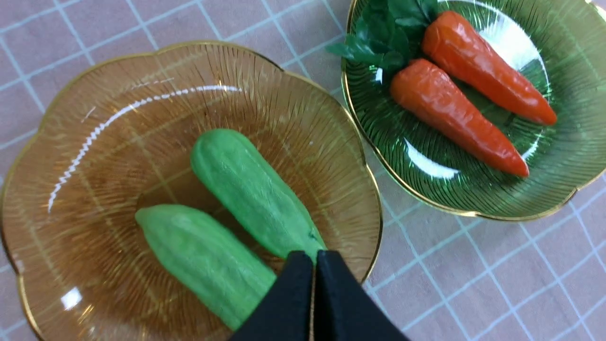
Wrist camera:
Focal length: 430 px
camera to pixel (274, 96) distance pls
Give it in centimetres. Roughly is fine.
33 cm

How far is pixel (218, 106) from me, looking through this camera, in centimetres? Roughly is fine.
33 cm

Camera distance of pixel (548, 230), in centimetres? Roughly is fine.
38 cm

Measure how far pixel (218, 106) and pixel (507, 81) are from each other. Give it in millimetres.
238 mm

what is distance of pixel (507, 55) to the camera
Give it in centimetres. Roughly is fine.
40 cm

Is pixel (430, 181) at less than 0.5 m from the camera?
yep

